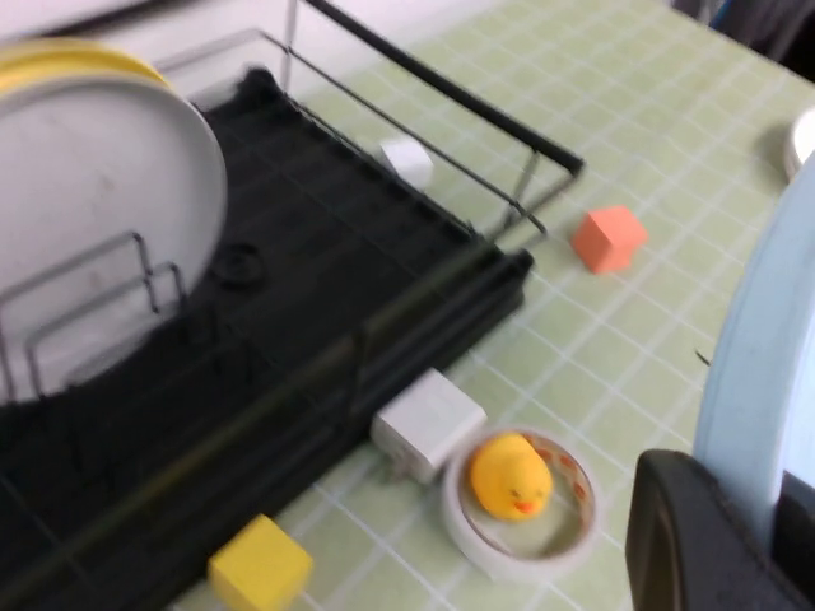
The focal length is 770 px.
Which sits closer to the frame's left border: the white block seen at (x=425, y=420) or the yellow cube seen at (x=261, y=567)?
The yellow cube.

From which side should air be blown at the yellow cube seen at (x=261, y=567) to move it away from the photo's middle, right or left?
Right.

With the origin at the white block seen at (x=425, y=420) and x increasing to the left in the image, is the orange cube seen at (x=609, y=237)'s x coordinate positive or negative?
Negative.

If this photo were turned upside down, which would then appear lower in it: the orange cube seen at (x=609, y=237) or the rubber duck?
The orange cube.

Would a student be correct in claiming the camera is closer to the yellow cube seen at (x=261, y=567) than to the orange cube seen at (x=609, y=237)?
Yes.

